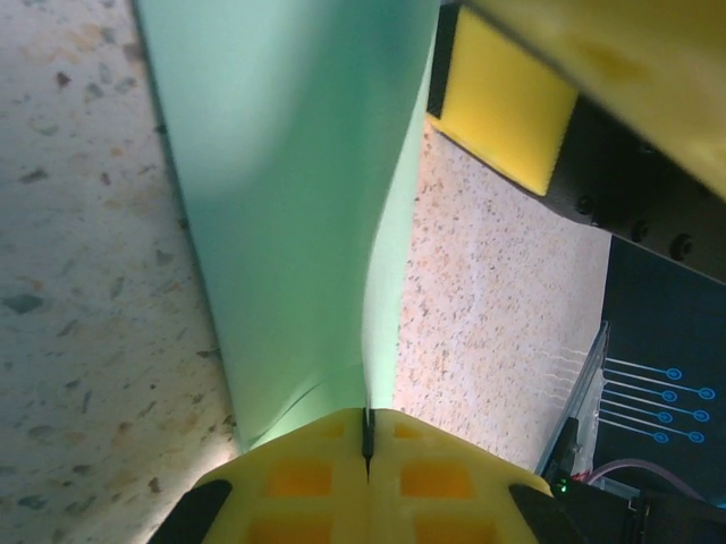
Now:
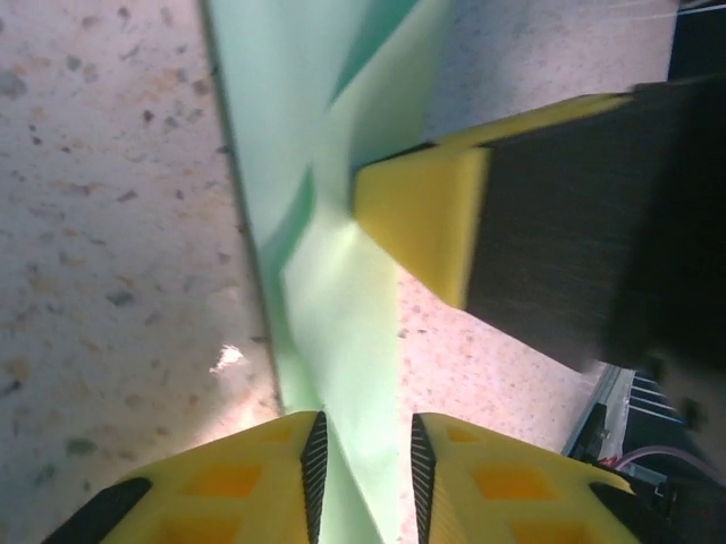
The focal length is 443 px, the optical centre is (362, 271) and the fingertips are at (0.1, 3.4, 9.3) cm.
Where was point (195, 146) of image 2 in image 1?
[126, 122]
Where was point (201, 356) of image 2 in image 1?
[134, 375]
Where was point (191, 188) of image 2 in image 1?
[120, 172]
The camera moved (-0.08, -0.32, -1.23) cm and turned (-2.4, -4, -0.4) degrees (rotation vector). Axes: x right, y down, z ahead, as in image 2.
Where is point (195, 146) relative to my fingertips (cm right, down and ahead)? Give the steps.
In image 1: (126, 122)
Lens distortion: small
Without the rotation = (126, 122) rotated by (2.4, 4, 0.4) degrees = (162, 105)
Parallax in y = 105 - 146 = -41 px
Pixels from centre = 105 - 271 = -166 px
Depth = (focal length · move down - pixels from centre · move ahead) / parallax = (443 · (-0.32) - (-166) · (-1.23)) / (-41) = (-141.76 - 204.18) / (-41) = -345.94 / (-41) = 8.4 cm
Right of the camera = (x - centre x) · depth / focal length = (195 - 362) · 8.4 / 443 = -3.2 cm
Down from the camera = (y - centre y) · depth / focal length = (146 - 271) · 8.4 / 443 = -2.4 cm
From the fingertips = (right, down, depth) - fingertips = (-3.2, -2.4, 8.4) - (0.1, 3.4, 9.3) = (-3.3, -5.8, -0.9) cm
Would closing now pinch that exact spot? no
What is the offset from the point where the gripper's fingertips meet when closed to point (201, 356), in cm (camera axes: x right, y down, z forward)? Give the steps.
In image 1: (134, 375)
Lens distortion: small
Without the rotation = (134, 375) rotated by (2.4, 4, 0.4) degrees = (173, 351)
Parallax in x = 173 - 201 = -28 px
Pixels from centre = 173 - 362 = -189 px
Depth = (focal length · move right - pixels from centre · move ahead) / parallax = (443 · (-0.08) - (-189) · (-1.23)) / (-28) = (-35.44 - 232.47) / (-28) = -267.91 / (-28) = 9.6 cm
Right of the camera = (x - centre x) · depth / focal length = (201 - 362) · 9.6 / 443 = -3.5 cm
Down from the camera = (y - centre y) · depth / focal length = (356 - 271) · 9.6 / 443 = 1.8 cm
From the fingertips = (right, down, depth) - fingertips = (-3.5, 1.8, 9.6) - (0.1, 3.4, 9.3) = (-3.6, -1.6, 0.3) cm
Would closing now pinch that exact spot? maybe
